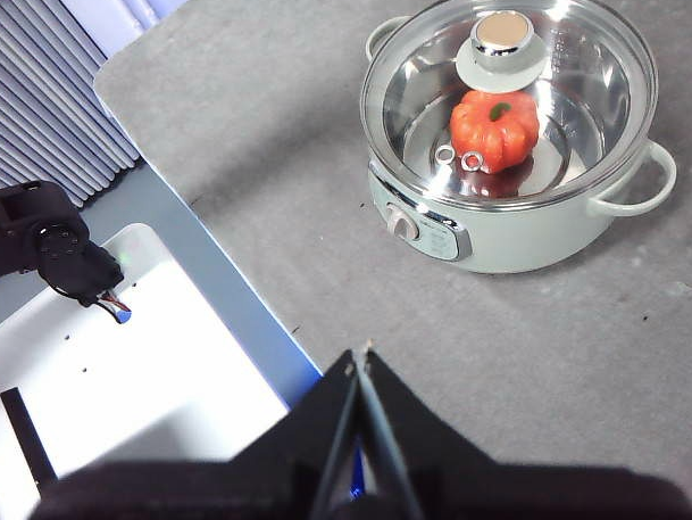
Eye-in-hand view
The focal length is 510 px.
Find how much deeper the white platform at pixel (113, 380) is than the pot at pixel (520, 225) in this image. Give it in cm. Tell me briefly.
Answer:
That's about 14.8 cm.
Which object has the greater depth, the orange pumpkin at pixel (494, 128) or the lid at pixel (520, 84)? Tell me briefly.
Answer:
The orange pumpkin sits farther back.
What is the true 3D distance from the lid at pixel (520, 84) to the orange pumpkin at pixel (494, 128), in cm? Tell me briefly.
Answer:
Looks like 6.5 cm.
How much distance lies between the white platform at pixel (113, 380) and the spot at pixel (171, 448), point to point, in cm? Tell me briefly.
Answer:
I get 10.4 cm.
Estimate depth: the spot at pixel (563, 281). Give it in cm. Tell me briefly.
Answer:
Estimated at 48.4 cm.
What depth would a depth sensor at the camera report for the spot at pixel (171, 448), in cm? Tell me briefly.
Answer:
I'd say 50.0 cm.
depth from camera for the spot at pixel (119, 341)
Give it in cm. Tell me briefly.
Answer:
It's 56.3 cm away.
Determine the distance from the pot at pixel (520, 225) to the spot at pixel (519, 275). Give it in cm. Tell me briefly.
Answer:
Roughly 11.2 cm.
